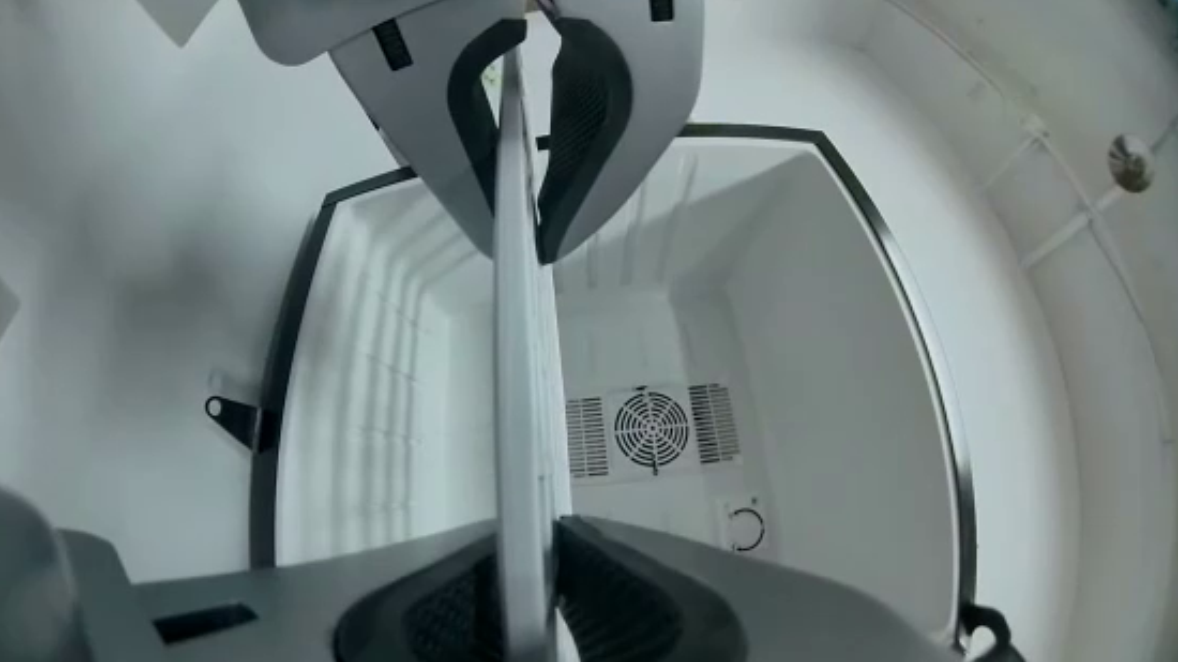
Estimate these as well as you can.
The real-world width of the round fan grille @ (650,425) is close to 3.4 in.
